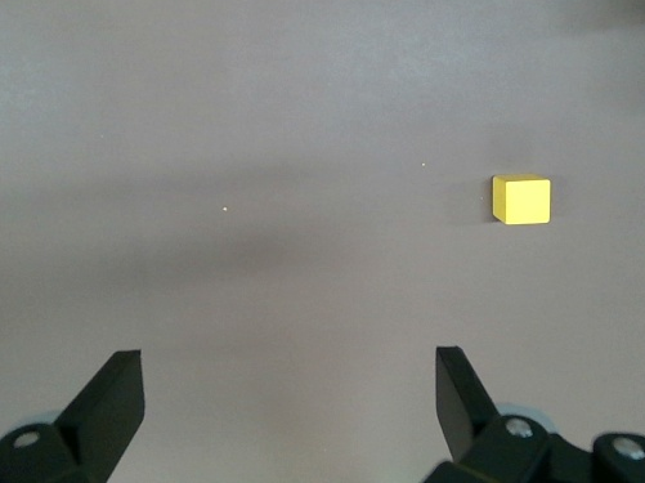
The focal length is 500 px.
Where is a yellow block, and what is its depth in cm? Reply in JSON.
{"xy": [520, 193], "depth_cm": 55.5}
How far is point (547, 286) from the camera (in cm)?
61.9
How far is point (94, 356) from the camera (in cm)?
64.2
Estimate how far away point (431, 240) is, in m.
0.613
